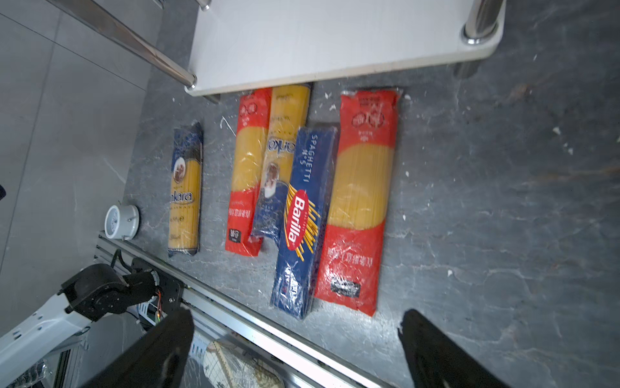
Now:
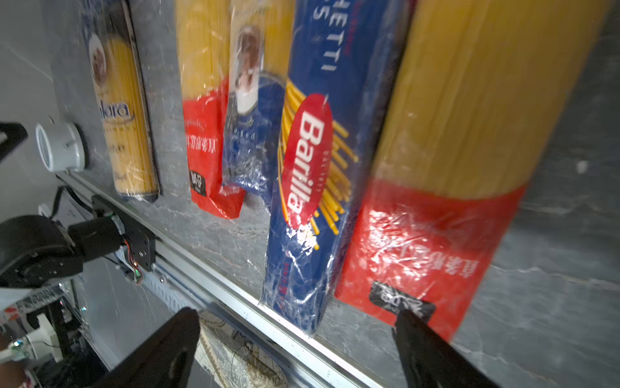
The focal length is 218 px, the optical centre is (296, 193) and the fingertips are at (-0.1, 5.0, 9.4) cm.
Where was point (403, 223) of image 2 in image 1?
[341, 243]
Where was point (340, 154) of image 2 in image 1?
[312, 214]
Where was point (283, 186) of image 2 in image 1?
[286, 229]
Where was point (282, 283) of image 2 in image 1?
[284, 285]
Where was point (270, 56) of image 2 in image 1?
[281, 175]
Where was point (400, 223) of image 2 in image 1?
[340, 243]
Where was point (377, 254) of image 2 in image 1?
[332, 261]
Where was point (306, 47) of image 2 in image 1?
[297, 172]
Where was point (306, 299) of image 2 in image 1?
[298, 293]
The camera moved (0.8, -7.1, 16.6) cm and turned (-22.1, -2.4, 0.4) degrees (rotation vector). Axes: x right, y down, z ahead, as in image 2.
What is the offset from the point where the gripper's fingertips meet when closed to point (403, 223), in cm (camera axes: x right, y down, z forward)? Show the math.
Same point in image 1: (341, 243)
Lens distortion: small
Corrected for the turn = (341, 243) rotated by (22.1, 2.4, -0.4) degrees = (350, 157)
Disparity in y = 157 - 223 = -66 px
Pixels from centre = 157 - 193 = -36 px
Depth = (focal length × move down - pixels from centre × move ahead) / disparity = (218 × (-7.1) - (-36) × 16.6) / (-66) = (-1547.8 - (-597.6)) / (-66) = -950.2 / (-66) = 14.4 cm
Right of the camera ≈ 7.1 cm
Down from the camera ≈ 1.8 cm
Offset = (right, down, depth) - fingertips = (7.1, 1.8, 14.4) - (-0.1, 5.0, 9.4) = (7.2, -3.2, 5.0) cm
Between the fingers? no
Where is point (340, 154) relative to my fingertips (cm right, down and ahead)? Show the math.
Same point in image 1: (312, 214)
Lens distortion: small, but non-square pixels can throw off triangulation
Depth by eye ≈ 13.6 cm
Right of the camera = (x - centre x) × depth / focal length = (340 - 296) × 13.6 / 218 = 2.7 cm
Down from the camera = (y - centre y) × depth / focal length = (154 - 193) × 13.6 / 218 = -2.4 cm
Offset = (right, down, depth) - fingertips = (2.7, -2.4, 13.6) - (-0.1, 5.0, 9.4) = (2.8, -7.4, 4.2) cm
Between the fingers? no
